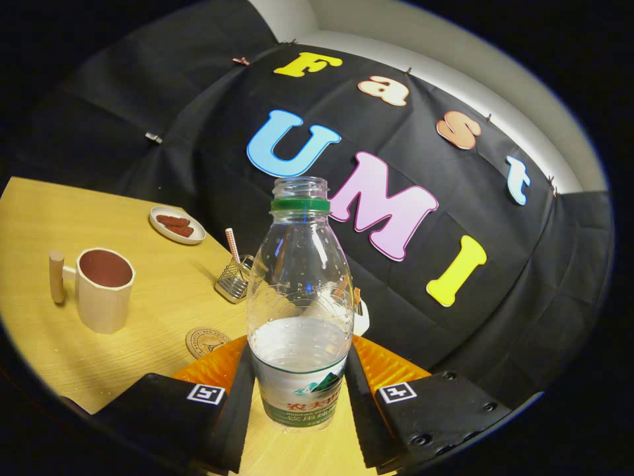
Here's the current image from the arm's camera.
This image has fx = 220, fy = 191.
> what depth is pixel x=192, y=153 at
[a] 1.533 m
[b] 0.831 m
[b]
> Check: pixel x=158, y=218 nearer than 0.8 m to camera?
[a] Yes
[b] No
[a]
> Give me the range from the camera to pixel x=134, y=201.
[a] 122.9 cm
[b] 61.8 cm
[b]
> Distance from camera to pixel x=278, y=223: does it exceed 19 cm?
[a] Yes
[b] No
[b]
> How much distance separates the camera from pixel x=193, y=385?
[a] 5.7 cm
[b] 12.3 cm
[a]
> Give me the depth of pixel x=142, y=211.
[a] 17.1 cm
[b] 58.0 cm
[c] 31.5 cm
[b]
